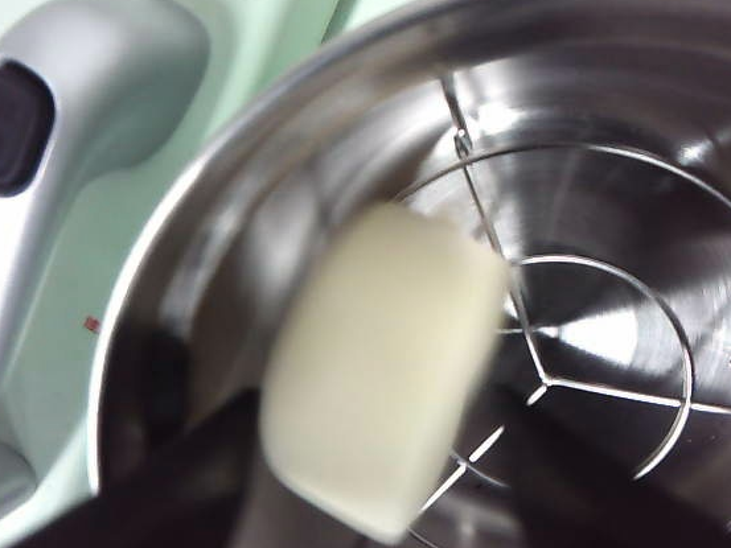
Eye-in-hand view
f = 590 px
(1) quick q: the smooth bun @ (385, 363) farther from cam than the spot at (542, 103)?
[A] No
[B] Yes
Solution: A
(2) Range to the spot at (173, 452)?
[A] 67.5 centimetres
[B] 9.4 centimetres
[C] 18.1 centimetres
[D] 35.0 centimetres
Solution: B
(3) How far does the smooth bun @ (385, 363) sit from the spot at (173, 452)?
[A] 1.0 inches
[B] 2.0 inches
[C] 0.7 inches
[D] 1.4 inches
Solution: D
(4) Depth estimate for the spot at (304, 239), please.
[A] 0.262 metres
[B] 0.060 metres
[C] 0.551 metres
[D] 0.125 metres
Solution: D
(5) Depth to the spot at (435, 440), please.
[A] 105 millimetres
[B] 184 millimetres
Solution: A
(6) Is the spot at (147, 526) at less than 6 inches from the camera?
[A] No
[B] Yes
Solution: B
